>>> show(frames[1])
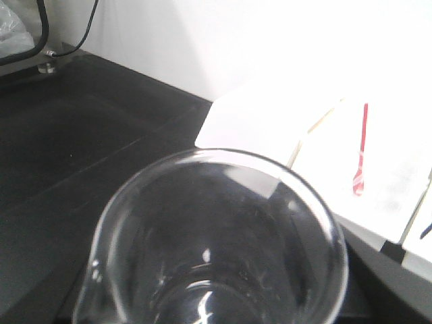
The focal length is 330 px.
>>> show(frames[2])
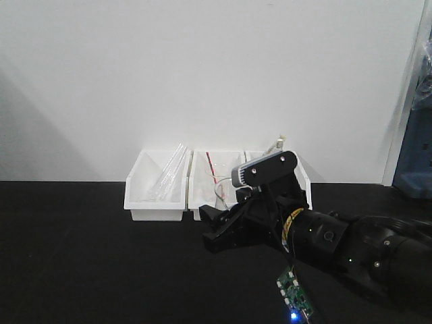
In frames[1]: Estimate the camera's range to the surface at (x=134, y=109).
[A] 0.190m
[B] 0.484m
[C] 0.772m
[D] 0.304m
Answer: C
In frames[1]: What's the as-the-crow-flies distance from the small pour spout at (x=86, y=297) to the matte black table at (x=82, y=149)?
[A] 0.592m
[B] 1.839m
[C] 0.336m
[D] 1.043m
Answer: A
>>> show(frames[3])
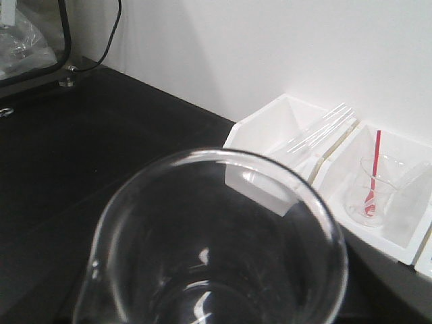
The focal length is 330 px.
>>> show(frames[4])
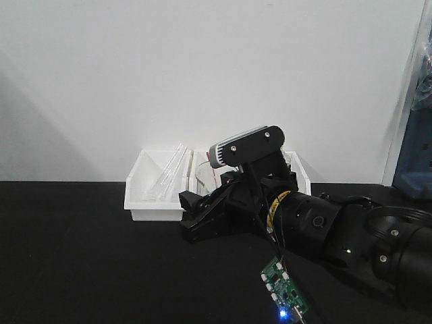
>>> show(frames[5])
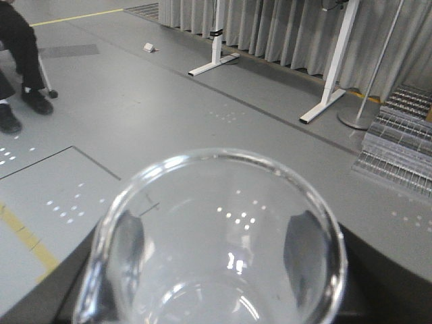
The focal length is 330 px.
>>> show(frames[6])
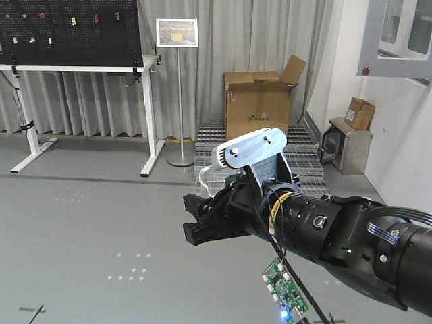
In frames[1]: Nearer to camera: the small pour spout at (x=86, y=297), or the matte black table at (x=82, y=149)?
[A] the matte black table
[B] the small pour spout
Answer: B
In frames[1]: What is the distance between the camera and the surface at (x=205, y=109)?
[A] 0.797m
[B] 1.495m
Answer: A
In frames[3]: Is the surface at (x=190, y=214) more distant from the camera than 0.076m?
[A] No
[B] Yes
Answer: B
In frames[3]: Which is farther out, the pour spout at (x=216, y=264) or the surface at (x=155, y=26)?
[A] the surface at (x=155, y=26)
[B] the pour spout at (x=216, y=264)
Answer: A
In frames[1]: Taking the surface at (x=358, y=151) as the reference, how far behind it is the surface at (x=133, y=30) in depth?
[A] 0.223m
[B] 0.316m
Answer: B
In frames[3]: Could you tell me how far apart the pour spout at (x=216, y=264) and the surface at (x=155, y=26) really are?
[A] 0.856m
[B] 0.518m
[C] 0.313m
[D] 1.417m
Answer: A
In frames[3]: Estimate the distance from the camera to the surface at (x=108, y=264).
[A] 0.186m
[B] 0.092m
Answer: B
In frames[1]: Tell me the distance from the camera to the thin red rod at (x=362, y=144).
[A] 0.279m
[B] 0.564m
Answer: B
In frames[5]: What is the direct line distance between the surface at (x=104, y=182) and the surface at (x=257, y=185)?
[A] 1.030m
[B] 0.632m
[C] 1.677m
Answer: C
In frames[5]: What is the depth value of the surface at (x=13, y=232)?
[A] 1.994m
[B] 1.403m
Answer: B
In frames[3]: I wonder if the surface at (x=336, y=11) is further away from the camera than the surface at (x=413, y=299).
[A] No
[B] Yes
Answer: B
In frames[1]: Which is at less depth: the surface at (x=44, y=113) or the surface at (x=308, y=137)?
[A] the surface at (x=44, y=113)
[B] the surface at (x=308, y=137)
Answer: B
